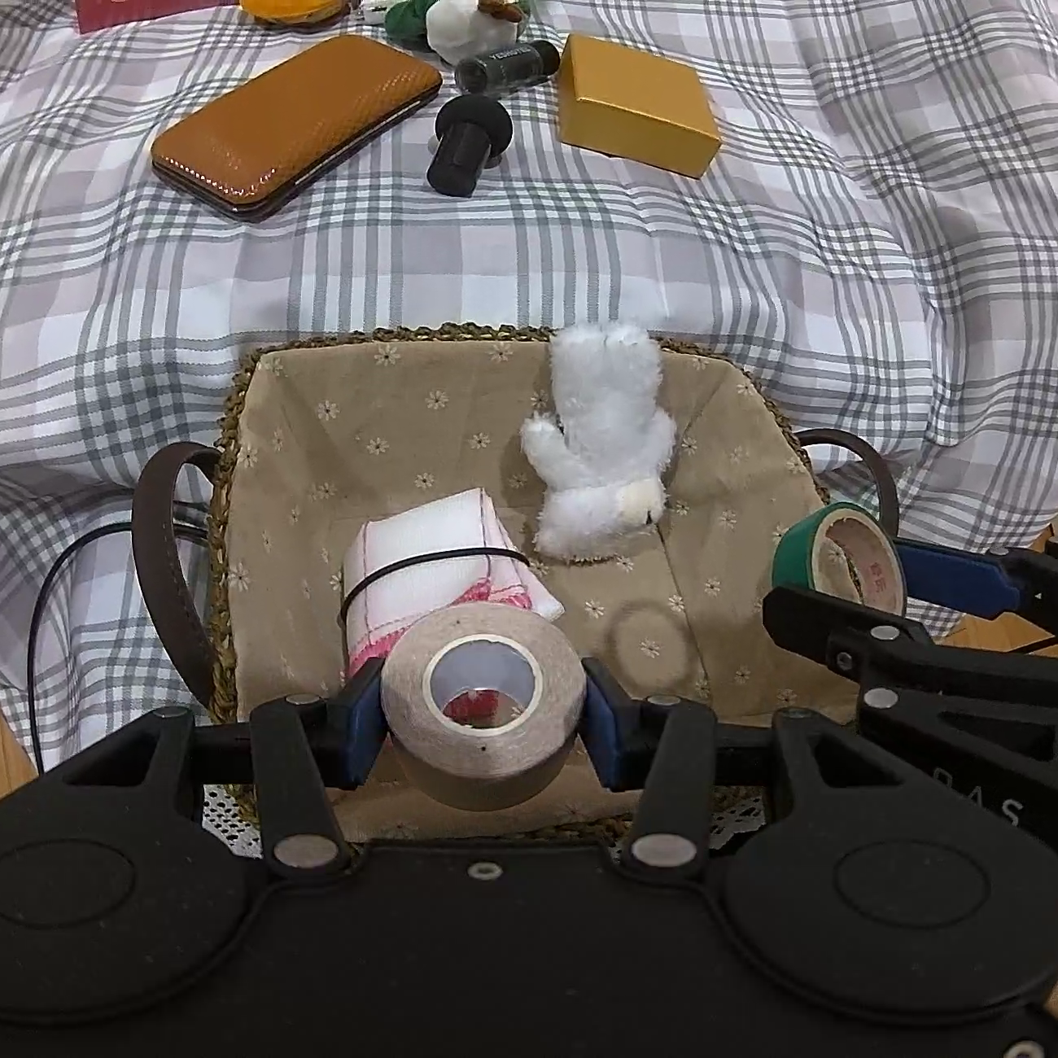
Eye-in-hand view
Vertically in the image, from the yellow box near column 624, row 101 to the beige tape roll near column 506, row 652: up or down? down
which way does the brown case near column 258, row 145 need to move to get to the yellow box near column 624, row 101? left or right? right
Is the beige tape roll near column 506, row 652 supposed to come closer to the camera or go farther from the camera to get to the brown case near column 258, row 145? farther
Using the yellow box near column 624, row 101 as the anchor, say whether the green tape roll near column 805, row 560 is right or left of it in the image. right
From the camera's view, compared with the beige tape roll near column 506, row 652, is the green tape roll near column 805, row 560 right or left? right
